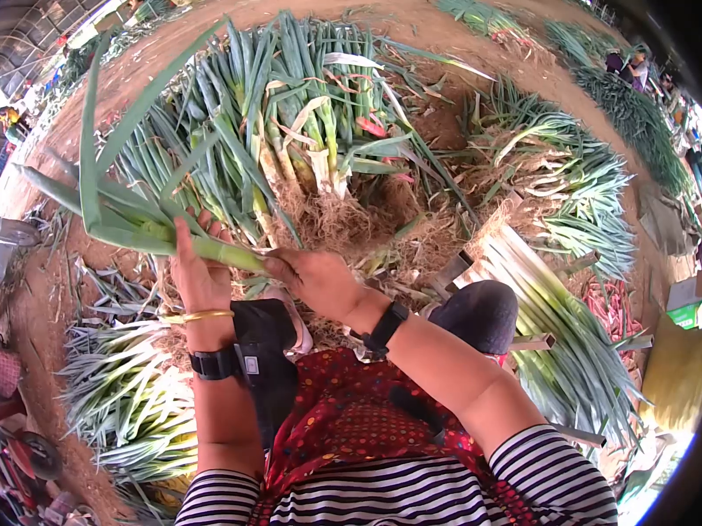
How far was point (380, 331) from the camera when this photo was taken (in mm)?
293

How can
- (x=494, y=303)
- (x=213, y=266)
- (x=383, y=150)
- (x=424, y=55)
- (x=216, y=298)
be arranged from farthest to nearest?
1. (x=424, y=55)
2. (x=383, y=150)
3. (x=494, y=303)
4. (x=213, y=266)
5. (x=216, y=298)

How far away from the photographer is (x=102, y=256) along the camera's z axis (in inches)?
35.96

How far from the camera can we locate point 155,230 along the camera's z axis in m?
0.27

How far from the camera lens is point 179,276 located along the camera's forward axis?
0.26 meters

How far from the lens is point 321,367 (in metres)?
0.52

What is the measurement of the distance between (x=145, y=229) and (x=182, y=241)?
6.6 centimetres

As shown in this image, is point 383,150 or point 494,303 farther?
point 383,150

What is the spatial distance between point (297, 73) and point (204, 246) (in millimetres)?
686

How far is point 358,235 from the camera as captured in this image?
0.71m

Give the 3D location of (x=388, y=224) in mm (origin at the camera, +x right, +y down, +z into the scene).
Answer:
(118, -117, 823)

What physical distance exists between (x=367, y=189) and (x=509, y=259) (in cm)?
45.7

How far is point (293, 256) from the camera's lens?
31.3 centimetres

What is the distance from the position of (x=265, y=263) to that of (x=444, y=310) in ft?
1.25

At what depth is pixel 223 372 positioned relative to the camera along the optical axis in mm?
271

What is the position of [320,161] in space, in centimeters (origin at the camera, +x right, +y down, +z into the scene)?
(-7.6, -26.7, 66.8)

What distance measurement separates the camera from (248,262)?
312 millimetres

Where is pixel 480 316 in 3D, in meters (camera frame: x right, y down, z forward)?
(0.232, 0.095, 0.436)

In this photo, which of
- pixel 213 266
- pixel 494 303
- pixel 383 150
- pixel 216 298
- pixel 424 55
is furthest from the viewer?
pixel 424 55

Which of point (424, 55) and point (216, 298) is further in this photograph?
point (424, 55)

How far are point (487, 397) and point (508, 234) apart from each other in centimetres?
59.2

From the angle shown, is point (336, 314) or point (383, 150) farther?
point (383, 150)

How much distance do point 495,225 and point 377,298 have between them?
1.557ft
